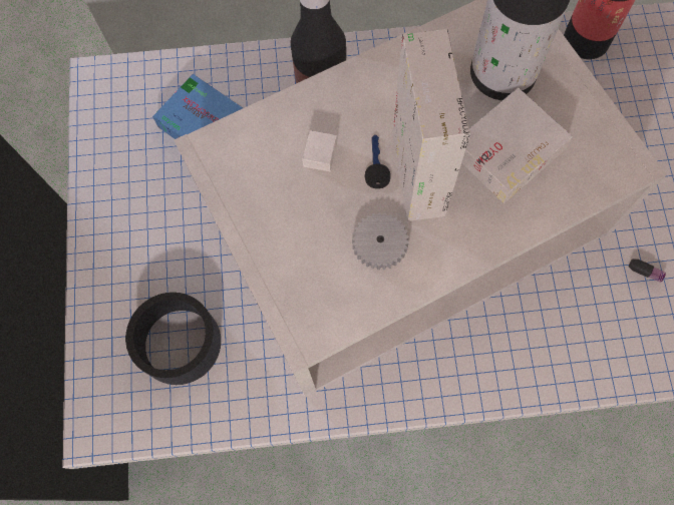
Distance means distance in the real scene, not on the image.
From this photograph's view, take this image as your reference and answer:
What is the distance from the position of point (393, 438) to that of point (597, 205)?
1.02m

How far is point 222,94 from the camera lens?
2.951 ft

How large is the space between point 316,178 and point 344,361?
0.21 meters

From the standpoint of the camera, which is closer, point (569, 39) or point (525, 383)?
point (525, 383)

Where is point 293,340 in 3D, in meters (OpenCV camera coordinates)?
(-0.039, 0.079, 0.667)

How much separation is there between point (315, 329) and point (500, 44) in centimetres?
30.7

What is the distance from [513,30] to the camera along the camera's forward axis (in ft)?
2.09

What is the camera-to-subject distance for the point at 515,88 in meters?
0.72

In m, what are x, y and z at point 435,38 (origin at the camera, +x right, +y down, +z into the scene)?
(0.077, -0.166, 0.571)

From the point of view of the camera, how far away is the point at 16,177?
1.18 metres

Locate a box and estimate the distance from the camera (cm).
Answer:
(428, 123), 54.7 cm

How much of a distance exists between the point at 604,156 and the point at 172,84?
533mm

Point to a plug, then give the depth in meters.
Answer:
(647, 270), 0.830 meters

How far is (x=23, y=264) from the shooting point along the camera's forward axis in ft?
3.85

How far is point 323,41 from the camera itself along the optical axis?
75.9cm

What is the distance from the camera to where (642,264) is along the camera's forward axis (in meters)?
0.83

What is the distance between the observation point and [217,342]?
2.647 ft
